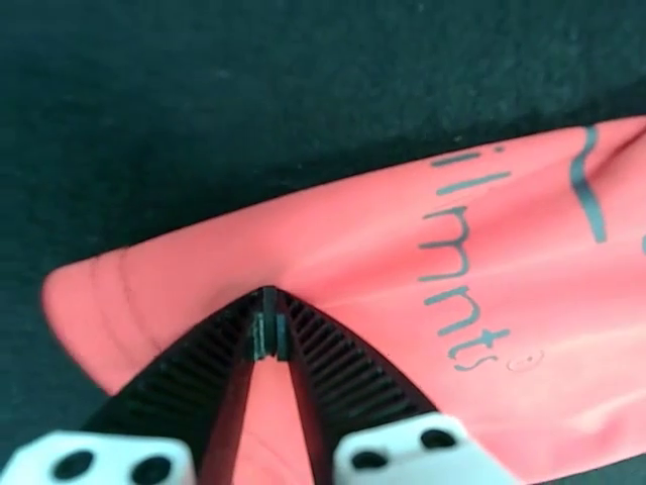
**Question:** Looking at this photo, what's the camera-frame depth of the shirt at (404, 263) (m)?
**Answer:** Looks like 0.142 metres.

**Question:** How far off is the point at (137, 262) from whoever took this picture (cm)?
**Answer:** Maybe 13.1 centimetres.

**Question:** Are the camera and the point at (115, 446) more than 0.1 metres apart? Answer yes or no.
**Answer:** No

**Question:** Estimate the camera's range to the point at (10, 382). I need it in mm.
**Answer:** Close to 157 millimetres.

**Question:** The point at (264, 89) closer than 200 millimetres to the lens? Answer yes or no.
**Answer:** Yes

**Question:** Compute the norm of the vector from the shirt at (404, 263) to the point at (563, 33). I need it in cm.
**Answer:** That's roughly 7.7 centimetres.

